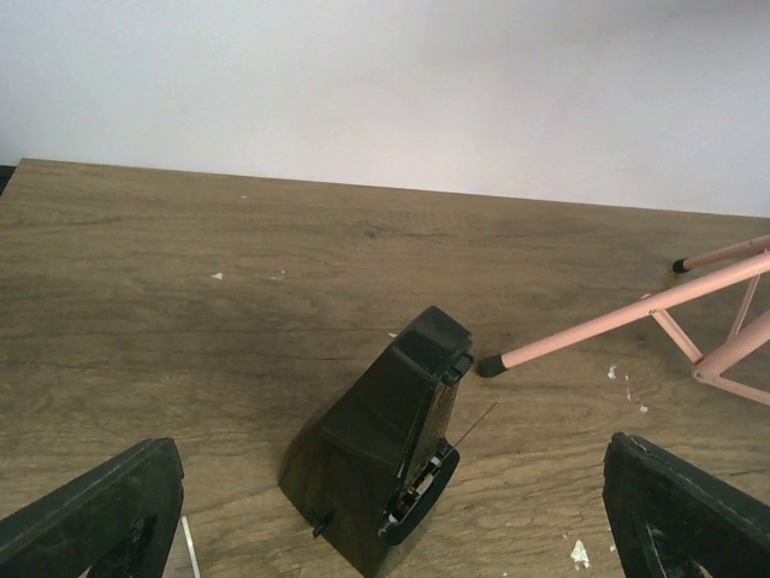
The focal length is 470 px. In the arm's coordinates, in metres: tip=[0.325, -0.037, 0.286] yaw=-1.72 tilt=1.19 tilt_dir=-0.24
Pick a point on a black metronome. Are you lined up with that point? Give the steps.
Black metronome: pixel (367, 469)
Spot straight below the gripper: below the picture
Error right in the picture ~ 0.020 m
Error up in the picture ~ 0.066 m
Picture right, in the arm's axes = (cos(yaw), sin(yaw)) = (cos(-1.72), sin(-1.72)) = (-0.149, -0.989)
Picture up, in the arm's axes = (-sin(yaw), cos(yaw)) = (0.989, -0.149)
Move = error right * picture right + error up * picture up = 0.020 * (-0.149, -0.989) + 0.066 * (0.989, -0.149) = (0.062, -0.030) m
Target = tip + move = (0.325, -0.037) + (0.062, -0.030) = (0.387, -0.067) m
Length of the move = sqrt(0.062**2 + (-0.030)**2) = 0.069 m
Lined up (within 0.02 m)? 0.069 >= 0.02, so no
